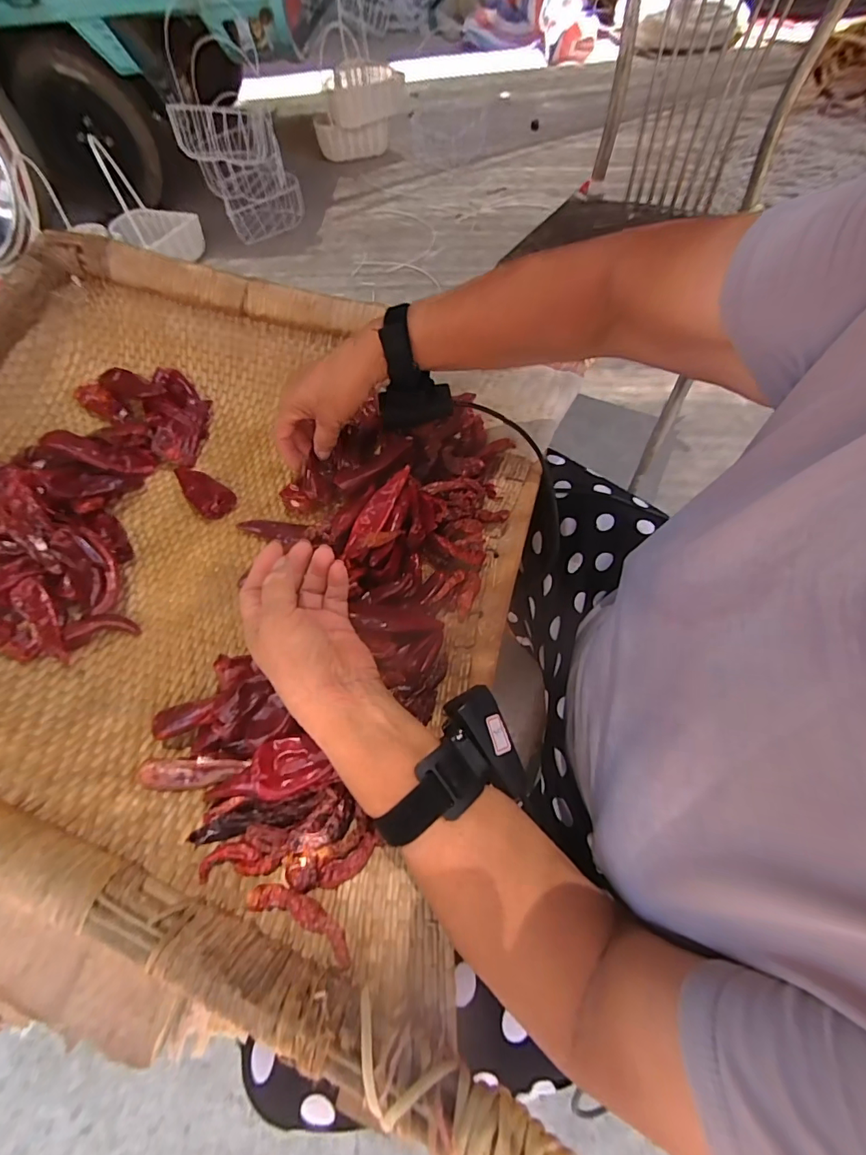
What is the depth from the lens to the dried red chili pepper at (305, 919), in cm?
28.6
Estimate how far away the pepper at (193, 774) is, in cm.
36.1
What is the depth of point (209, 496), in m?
0.501
